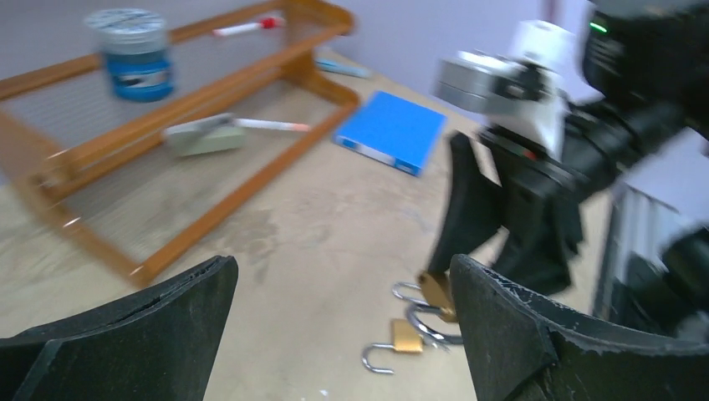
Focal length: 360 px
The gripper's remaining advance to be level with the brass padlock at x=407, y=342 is 0.07 m.
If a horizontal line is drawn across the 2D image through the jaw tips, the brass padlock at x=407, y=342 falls below it.
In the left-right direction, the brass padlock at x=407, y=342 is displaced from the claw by 0.06 m right.
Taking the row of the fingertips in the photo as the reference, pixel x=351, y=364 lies below it.
